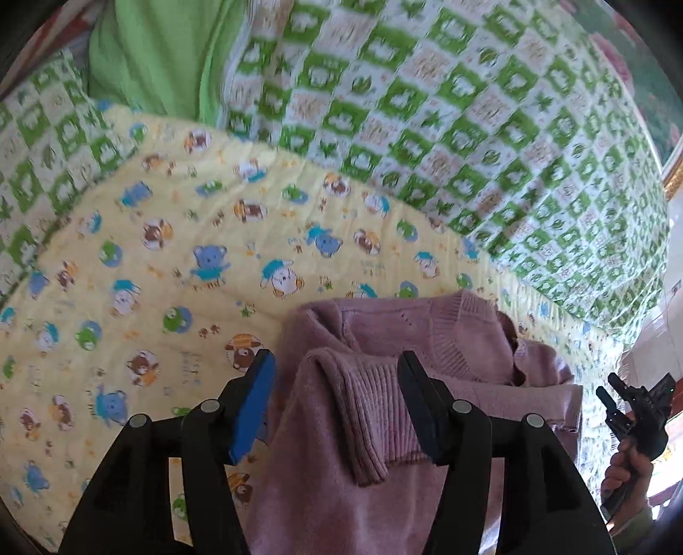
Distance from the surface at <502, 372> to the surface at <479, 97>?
Approximately 0.328 m
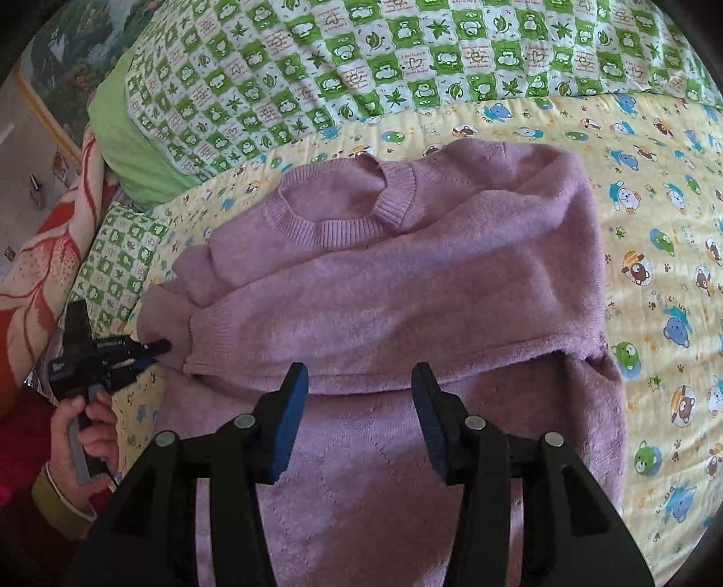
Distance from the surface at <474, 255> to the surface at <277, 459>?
Approximately 0.188 m
